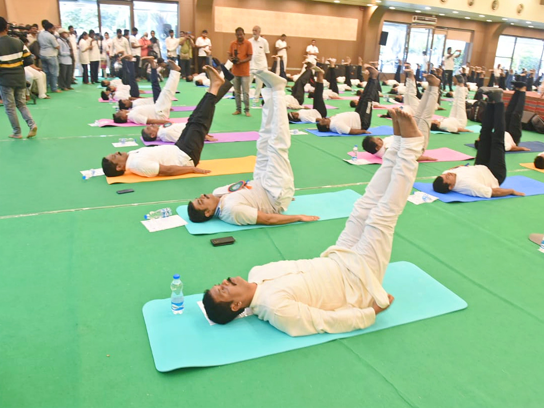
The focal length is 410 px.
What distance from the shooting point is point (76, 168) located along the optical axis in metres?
5.29

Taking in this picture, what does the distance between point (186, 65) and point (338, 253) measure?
14362 mm

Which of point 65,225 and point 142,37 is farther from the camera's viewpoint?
point 142,37

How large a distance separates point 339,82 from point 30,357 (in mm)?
16643

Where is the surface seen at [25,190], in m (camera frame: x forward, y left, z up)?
(4.49, 2.68, 0.15)

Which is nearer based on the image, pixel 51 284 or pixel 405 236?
pixel 51 284

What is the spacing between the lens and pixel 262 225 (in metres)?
3.84

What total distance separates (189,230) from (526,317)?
8.60 ft

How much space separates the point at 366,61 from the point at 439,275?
18652 millimetres

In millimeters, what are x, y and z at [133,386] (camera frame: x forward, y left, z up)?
(2010, 675, -889)

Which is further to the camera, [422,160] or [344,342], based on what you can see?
[422,160]

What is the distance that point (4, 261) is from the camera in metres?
3.05

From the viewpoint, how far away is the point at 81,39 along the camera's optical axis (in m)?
13.2

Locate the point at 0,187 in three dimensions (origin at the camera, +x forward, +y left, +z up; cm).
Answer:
(454, 298, 18)

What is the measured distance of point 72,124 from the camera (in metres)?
7.63

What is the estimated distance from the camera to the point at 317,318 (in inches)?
91.6

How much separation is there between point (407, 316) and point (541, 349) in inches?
29.3

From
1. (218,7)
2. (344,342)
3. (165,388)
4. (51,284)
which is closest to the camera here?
(165,388)

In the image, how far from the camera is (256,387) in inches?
80.1

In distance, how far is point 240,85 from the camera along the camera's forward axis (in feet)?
29.2

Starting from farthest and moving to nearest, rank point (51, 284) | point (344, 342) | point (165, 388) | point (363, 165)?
point (363, 165)
point (51, 284)
point (344, 342)
point (165, 388)

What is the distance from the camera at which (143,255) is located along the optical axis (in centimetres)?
325

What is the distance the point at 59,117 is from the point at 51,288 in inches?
255
